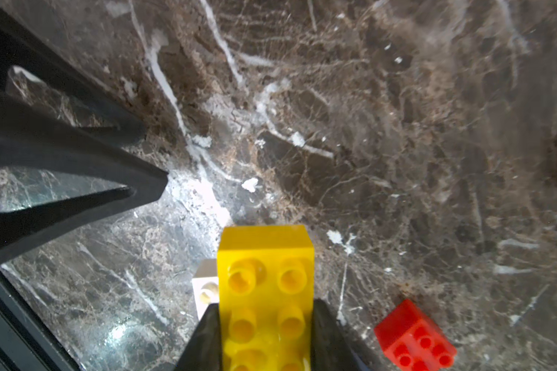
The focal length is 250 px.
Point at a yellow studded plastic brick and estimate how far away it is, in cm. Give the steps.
Location: (266, 256)
Opposite edges: (219, 306), (312, 305)
Span in pixels = √((312 - 219)² + (306 - 305)²) = 93 px
Physical span ≈ 3.1 cm
Distance from the camera = focal length × physical span / span in pixels = 250 × 3.1 / 93 = 8.3 cm
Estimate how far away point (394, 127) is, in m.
0.15
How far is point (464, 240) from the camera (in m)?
0.16
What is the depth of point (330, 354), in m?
0.07
